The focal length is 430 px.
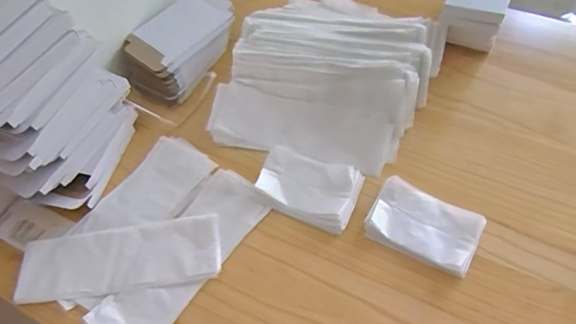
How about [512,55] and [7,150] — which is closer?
[7,150]

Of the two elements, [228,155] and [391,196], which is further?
[228,155]

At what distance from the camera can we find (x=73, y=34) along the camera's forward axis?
1.556 ft

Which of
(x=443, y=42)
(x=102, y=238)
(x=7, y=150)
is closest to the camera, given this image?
(x=7, y=150)

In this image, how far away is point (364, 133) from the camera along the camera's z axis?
59.7 centimetres

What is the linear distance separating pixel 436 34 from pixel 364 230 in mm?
316

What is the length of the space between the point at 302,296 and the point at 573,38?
58.3 centimetres

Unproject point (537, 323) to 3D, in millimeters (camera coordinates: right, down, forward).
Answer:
(272, 176, 473)

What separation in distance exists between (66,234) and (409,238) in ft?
1.437

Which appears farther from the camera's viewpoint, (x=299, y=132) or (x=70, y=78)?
(x=299, y=132)

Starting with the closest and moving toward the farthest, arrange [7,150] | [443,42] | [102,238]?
[7,150] → [102,238] → [443,42]

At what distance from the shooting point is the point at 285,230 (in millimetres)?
555

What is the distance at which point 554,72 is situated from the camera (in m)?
0.659

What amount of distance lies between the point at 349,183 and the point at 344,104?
118 mm

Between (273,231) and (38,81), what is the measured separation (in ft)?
1.037

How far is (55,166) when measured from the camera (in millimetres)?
541

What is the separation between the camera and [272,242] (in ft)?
1.796

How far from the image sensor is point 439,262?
20.08 inches

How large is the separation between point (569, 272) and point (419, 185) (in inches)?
7.56

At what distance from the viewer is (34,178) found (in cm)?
52.2

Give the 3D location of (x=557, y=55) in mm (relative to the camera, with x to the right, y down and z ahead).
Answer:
(418, -165, 673)

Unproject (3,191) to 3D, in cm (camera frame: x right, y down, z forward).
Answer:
(-37.3, 3.9, 56.9)

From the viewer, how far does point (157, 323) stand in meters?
0.501
